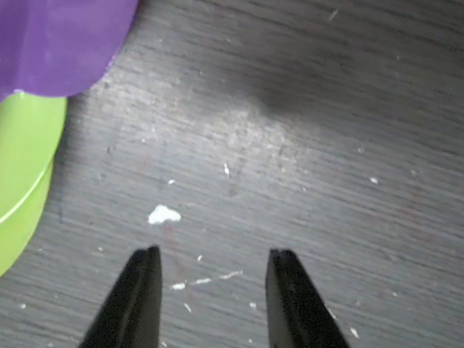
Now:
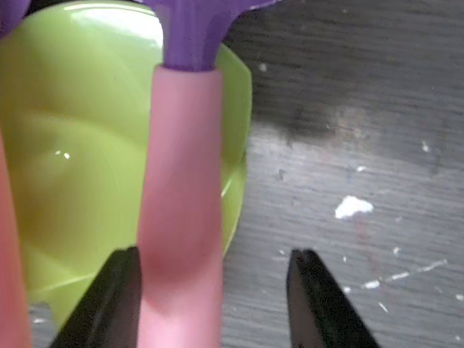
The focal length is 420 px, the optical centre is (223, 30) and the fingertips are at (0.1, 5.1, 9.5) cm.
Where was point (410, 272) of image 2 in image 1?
[211, 279]
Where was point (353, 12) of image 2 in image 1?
[170, 43]
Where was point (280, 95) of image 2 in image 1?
[104, 107]
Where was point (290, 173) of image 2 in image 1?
[110, 178]
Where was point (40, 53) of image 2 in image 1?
out of view
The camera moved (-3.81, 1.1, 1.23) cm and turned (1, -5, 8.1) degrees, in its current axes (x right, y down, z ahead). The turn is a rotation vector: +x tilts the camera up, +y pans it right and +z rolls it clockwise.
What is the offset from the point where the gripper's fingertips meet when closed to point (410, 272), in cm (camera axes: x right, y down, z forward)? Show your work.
Same point in image 1: (211, 279)
Lens distortion: small
Corrected for the turn = (211, 279) rotated by (-1, 5, -8.1) degrees = (284, 287)
Parallax in x = 284 - 410 = -126 px
Pixels from centre = 284 - 223 = 61 px
Depth = (focal length * move right - pixels from centre * move ahead) / parallax = (420 * (-3.81) - 61 * 1.23) / (-126) = (-1600.2 - 75.03) / (-126) = -1675.23 / (-126) = 13.3 cm
Right of the camera ≈ 6.0 cm
Down from the camera ≈ 7.2 cm
Offset = (right, down, depth) - fingertips = (6.0, 7.2, 13.3) - (0.1, 5.1, 9.5) = (5.9, 2.1, 3.8) cm
Is that point where the fingertips would close? no
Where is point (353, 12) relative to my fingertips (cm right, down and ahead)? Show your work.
Same point in image 1: (170, 43)
Lens distortion: small
Corrected for the turn = (170, 43) rotated by (-1, 5, -8.1) degrees = (210, 55)
Parallax in x = 210 - 353 = -143 px
Pixels from centre = 210 - 223 = -13 px
Depth = (focal length * move right - pixels from centre * move ahead) / parallax = (420 * (-3.81) - (-13) * 1.23) / (-143) = (-1600.2 - (-15.99)) / (-143) = -1584.21 / (-143) = 11.1 cm
Right of the camera = (x - centre x) * depth / focal length = (353 - 223) * 11.1 / 420 = 3.4 cm
Down from the camera = (y - centre y) * depth / focal length = (12 - 30) * 11.1 / 420 = -0.5 cm
Offset = (right, down, depth) - fingertips = (3.4, -0.5, 11.1) - (0.1, 5.1, 9.5) = (3.3, -5.6, 1.6) cm
Is that point where the fingertips would close? no
